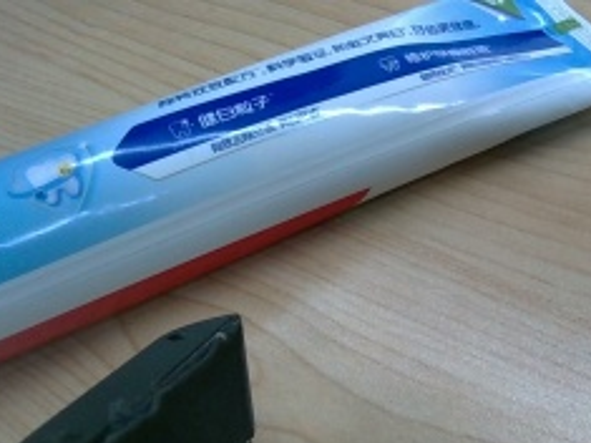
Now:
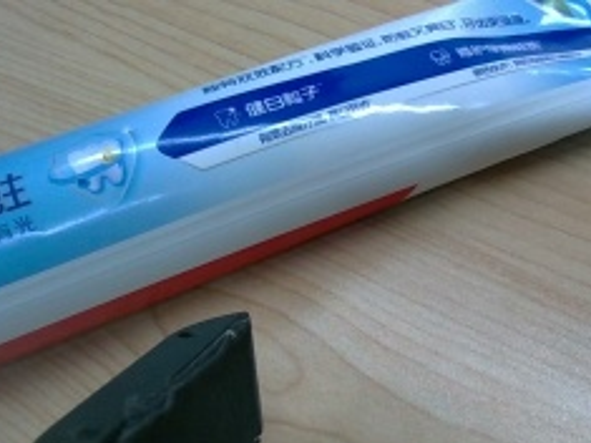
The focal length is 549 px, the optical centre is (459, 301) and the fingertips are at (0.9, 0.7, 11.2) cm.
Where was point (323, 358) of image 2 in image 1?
[282, 358]
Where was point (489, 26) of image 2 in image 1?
[438, 32]
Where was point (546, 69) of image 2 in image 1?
[494, 71]
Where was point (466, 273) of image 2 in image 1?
[421, 271]
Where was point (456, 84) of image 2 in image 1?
[404, 89]
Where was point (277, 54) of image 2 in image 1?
[235, 66]
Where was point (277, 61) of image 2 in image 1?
[231, 74]
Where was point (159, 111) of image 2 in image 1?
[117, 125]
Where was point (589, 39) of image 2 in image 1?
[539, 40]
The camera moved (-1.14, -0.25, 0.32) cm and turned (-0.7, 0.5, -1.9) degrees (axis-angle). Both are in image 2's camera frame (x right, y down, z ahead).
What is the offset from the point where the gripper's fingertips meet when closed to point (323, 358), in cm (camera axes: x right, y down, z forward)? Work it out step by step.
Same point in image 1: (282, 358)
Lens distortion: small
With the camera's turn undone = (282, 358) rotated by (0.7, -0.5, 1.9) degrees = (275, 345)
Disparity in x = 275 - 323 = -48 px
Pixels from centre = 275 - 459 = -184 px
Depth = (focal length * move right - pixels from centre * move ahead) / disparity = (549 * (-1.14) - (-184) * 0.32) / (-48) = (-625.86 - (-58.88)) / (-48) = -566.98 / (-48) = 11.8 cm
Right of the camera = (x - centre x) * depth / focal length = (323 - 459) * 11.8 / 549 = -2.9 cm
Down from the camera = (y - centre y) * depth / focal length = (358 - 301) * 11.8 / 549 = 1.2 cm
Offset = (right, down, depth) - fingertips = (-2.9, 1.2, 11.8) - (0.9, 0.7, 11.2) = (-3.8, 0.5, 0.6) cm
If I closed now, would that point be between the fingertips? maybe
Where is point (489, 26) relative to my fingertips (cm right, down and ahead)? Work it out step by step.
Same point in image 1: (438, 32)
Lens distortion: small
With the camera's turn undone = (438, 32) rotated by (0.7, -0.5, 1.9) degrees = (442, 23)
Disparity in x = 442 - 489 = -47 px
Pixels from centre = 442 - 459 = -17 px
Depth = (focal length * move right - pixels from centre * move ahead) / disparity = (549 * (-1.14) - (-17) * 0.32) / (-47) = (-625.86 - (-5.44)) / (-47) = -620.42 / (-47) = 13.2 cm
Right of the camera = (x - centre x) * depth / focal length = (489 - 459) * 13.2 / 549 = 0.7 cm
Down from the camera = (y - centre y) * depth / focal length = (26 - 301) * 13.2 / 549 = -6.6 cm
Offset = (right, down, depth) - fingertips = (0.7, -6.6, 13.2) - (0.9, 0.7, 11.2) = (-0.2, -7.3, 2.0) cm
If I closed now, would that point be between the fingertips? no
